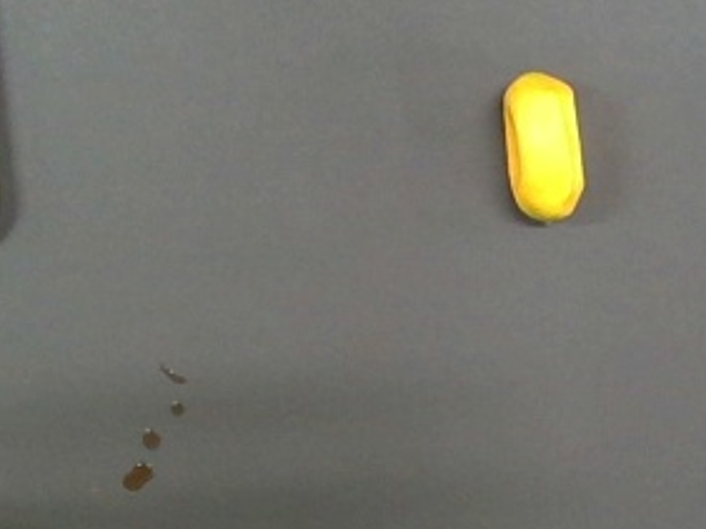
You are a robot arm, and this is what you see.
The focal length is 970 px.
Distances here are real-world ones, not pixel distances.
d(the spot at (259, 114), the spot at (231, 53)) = 3.7 centimetres.
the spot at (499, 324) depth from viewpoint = 58.8 centimetres.
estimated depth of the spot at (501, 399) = 59.5 centimetres.
